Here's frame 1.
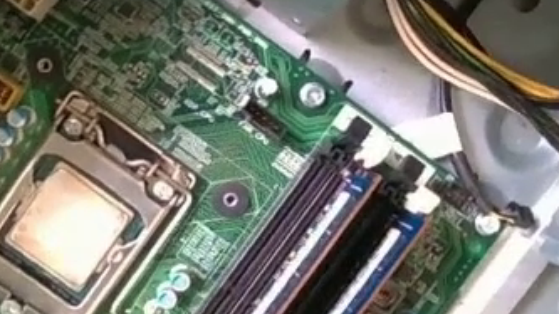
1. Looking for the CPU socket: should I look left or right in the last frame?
Left.
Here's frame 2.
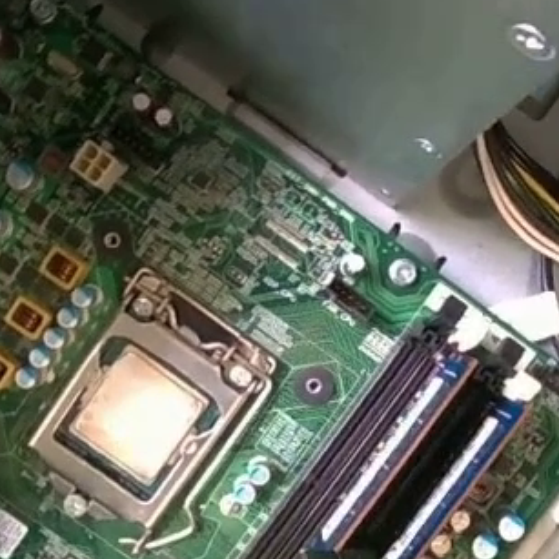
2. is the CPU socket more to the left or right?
Left.
